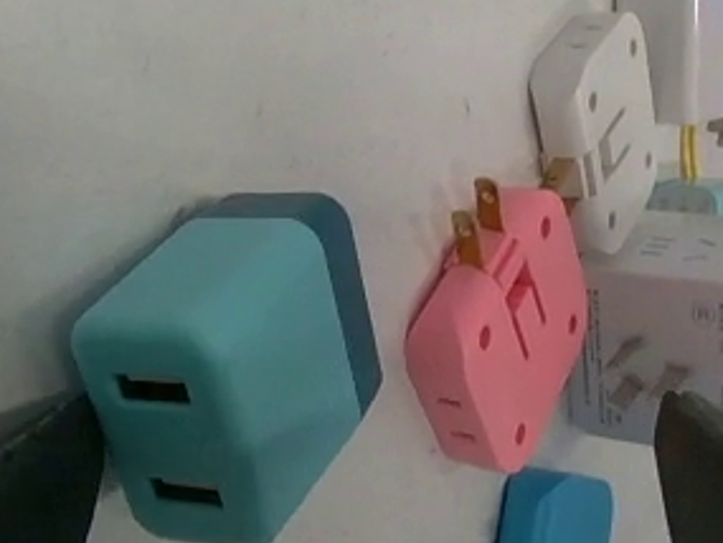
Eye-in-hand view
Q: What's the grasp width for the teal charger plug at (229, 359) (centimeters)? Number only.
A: 4.7
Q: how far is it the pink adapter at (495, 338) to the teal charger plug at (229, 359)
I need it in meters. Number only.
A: 0.110
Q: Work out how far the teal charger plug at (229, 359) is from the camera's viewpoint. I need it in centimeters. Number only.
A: 13.5
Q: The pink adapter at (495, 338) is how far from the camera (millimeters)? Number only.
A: 237
